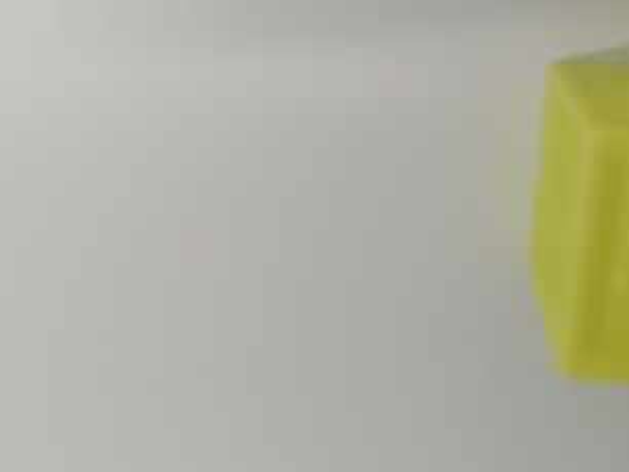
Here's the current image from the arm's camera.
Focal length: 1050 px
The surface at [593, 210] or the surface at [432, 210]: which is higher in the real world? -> the surface at [593, 210]
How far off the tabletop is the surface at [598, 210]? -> 5.4 cm
